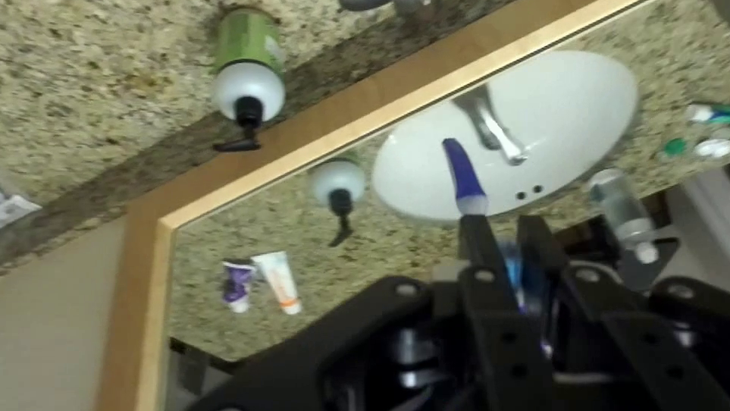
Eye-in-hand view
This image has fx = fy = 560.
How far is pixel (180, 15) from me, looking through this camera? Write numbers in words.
Sixty-one centimetres
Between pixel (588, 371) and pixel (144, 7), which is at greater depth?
Pixel (144, 7)
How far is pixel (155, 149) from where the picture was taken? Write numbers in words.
Seventy-four centimetres
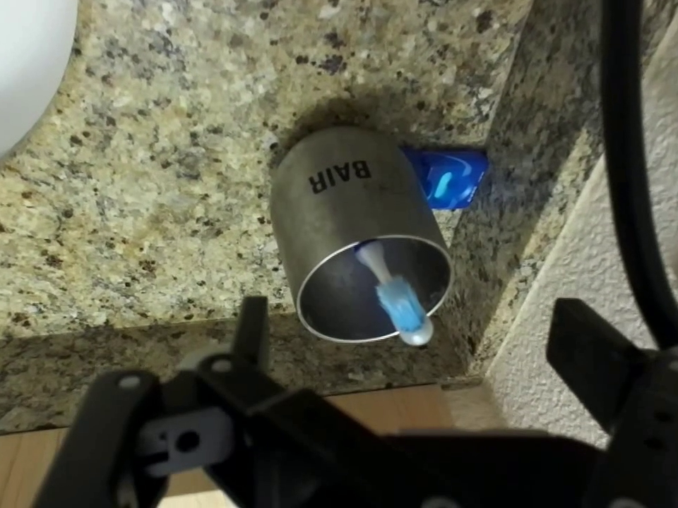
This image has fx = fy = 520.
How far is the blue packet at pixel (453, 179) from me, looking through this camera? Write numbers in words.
Thirty-three centimetres
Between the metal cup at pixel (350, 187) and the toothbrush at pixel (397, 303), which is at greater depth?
The metal cup
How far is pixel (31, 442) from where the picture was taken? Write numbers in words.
Thirty-three centimetres
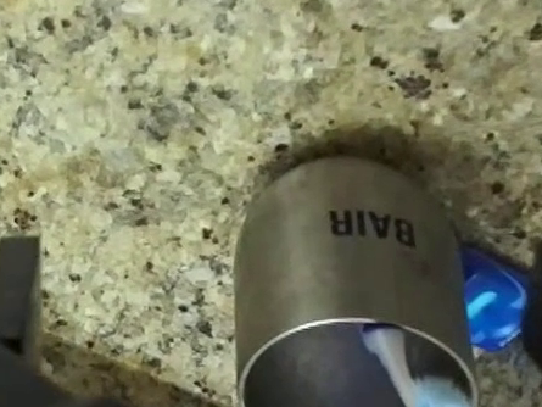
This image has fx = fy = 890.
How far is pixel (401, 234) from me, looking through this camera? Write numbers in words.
Thirty-three centimetres
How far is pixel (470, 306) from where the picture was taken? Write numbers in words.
Forty centimetres
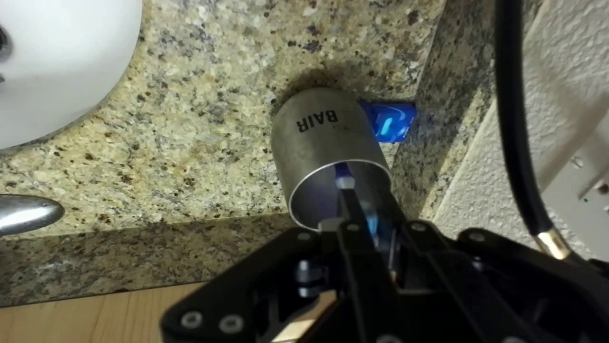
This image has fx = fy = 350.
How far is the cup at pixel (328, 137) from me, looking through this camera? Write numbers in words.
Twenty-four centimetres
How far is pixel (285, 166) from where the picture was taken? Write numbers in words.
Twenty-six centimetres
